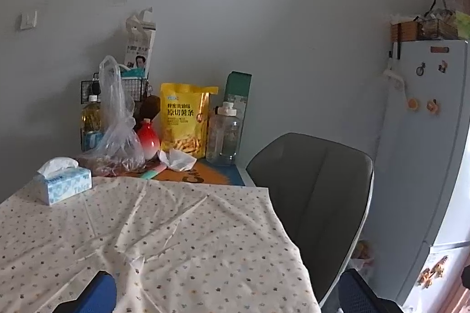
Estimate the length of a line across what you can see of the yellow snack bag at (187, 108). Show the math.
Physical span ≈ 24.6 cm
Edge pixels: (183, 151), (190, 84)
Span in pixels = √((190 - 183)² + (151 - 84)²) = 67 px
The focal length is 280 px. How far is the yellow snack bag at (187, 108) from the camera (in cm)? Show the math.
Depth = focal length · physical span / span in pixels = 280 · 24.6 / 67 = 102.8 cm
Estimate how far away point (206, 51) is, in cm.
107.7
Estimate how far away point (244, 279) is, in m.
0.438
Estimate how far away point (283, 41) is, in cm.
108.2
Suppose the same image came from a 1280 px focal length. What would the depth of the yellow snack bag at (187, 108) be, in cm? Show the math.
Depth = focal length · physical span / span in pixels = 1280 · 24.6 / 67 = 470.0 cm
